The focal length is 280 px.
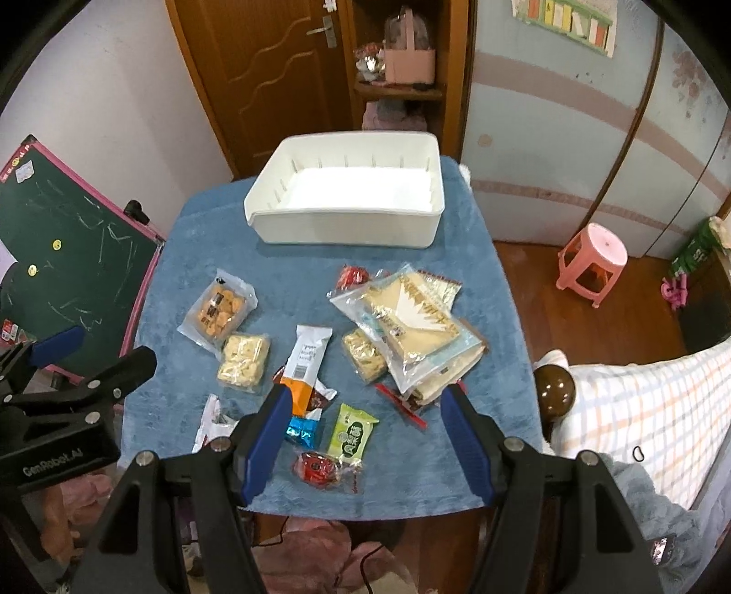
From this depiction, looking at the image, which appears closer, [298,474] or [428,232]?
[298,474]

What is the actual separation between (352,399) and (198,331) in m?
0.24

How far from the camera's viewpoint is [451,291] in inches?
14.45

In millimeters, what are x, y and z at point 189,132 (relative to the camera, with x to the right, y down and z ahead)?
(-925, -950, 1010)

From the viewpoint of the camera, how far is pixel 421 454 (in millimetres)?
291

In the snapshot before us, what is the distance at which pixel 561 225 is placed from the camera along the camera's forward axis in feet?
3.49

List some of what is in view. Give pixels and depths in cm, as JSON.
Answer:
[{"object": "green sachet", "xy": [352, 431], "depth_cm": 29.7}]

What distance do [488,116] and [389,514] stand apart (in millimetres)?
1030

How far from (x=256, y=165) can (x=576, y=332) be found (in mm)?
2000

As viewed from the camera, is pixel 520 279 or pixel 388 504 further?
pixel 520 279

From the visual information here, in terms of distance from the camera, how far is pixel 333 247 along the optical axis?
0.43 meters

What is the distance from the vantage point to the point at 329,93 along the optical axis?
1.10 meters

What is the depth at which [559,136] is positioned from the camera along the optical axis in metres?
0.67

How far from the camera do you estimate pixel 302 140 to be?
0.48 m

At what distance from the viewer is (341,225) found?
38.8 cm

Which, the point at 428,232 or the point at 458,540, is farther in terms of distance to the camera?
the point at 458,540

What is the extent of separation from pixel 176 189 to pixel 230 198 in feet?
2.88

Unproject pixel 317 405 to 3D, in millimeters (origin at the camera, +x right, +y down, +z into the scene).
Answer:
(-58, 109, 316)
